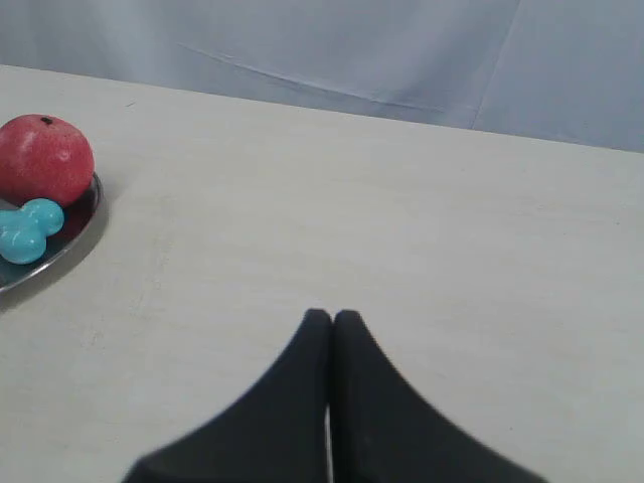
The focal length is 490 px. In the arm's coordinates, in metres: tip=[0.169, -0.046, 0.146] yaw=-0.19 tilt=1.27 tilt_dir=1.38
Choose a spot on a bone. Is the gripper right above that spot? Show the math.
Bone: pixel (25, 234)
Going straight down, the gripper lands: below the image
Gap right in the image: about -0.207 m
Gap up in the image: about 0.204 m
Image right, in the arm's axes = (cos(yaw), sin(yaw)) = (cos(-0.19), sin(-0.19)) = (0.982, -0.189)
Image up, in the arm's axes = (-sin(yaw), cos(yaw)) = (0.189, 0.982)
Move = gap right * image right + gap up * image up = -0.207 * (0.982, -0.189) + 0.204 * (0.189, 0.982) = (-0.165, 0.239) m
New position = tip + move = (0.169, -0.046) + (-0.165, 0.239) = (0.004, 0.193) m
Length of the move = sqrt((-0.165)^2 + 0.239^2) = 0.290 m
Lined up (within 0.02 m)? 0.290 >= 0.02, so no
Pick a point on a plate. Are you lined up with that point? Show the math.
Plate: pixel (59, 252)
Going straight down, the gripper lands: below the image
Gap right in the image: about -0.191 m
Gap up in the image: about 0.209 m
Image right, in the arm's axes = (cos(yaw), sin(yaw)) = (cos(-0.19), sin(-0.19)) = (0.982, -0.189)
Image up, in the arm's axes = (-sin(yaw), cos(yaw)) = (0.189, 0.982)
Move = gap right * image right + gap up * image up = -0.191 * (0.982, -0.189) + 0.209 * (0.189, 0.982) = (-0.148, 0.241) m
New position = tip + move = (0.169, -0.046) + (-0.148, 0.241) = (0.021, 0.195) m
Length of the move = sqrt((-0.148)^2 + 0.241^2) = 0.283 m
Lined up (within 0.02 m)? 0.283 >= 0.02, so no
